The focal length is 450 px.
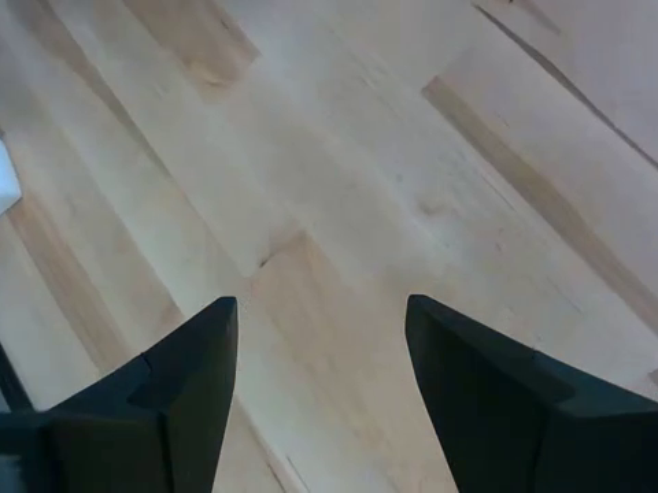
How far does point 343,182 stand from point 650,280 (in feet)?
0.454

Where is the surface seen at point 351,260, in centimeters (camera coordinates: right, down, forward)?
(1.1, 0.7, 22.9)

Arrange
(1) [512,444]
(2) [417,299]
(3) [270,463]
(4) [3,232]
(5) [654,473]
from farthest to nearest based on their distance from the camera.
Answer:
1. (4) [3,232]
2. (3) [270,463]
3. (2) [417,299]
4. (1) [512,444]
5. (5) [654,473]

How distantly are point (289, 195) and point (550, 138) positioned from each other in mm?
126

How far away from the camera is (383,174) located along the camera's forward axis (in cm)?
22.6

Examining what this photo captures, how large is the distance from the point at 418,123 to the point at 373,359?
4.67 inches

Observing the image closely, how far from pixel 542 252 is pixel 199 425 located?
0.585 ft

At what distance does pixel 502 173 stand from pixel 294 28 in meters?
0.135

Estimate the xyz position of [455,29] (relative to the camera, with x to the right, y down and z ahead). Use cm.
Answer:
(6.0, -10.4, 21.8)

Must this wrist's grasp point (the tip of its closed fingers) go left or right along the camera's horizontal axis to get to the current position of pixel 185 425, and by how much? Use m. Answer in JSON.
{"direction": "left", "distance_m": 0.022}

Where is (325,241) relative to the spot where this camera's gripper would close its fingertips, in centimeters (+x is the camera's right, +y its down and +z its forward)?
(-0.3, -2.1, 12.4)

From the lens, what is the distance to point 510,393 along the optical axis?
6.8 centimetres

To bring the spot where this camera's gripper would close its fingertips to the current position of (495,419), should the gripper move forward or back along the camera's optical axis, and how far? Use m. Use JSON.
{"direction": "back", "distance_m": 0.037}

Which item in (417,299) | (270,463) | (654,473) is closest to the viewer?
(654,473)

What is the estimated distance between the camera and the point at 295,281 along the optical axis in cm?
23.7

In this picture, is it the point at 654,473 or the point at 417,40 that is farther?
the point at 417,40

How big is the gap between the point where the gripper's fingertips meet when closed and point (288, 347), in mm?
134

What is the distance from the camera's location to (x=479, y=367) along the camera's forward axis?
7.6 centimetres

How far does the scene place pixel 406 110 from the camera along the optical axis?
22.4 cm

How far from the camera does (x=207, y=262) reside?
253mm

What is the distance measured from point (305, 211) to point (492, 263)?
9.6 centimetres

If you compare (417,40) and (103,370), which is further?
(103,370)

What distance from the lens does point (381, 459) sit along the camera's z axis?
0.222 m

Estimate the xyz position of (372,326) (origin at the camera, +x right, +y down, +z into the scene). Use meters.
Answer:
(0.021, 0.040, 0.225)

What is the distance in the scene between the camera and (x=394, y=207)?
0.224 metres

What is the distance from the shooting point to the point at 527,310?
206 millimetres

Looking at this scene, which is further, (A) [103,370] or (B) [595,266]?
(A) [103,370]
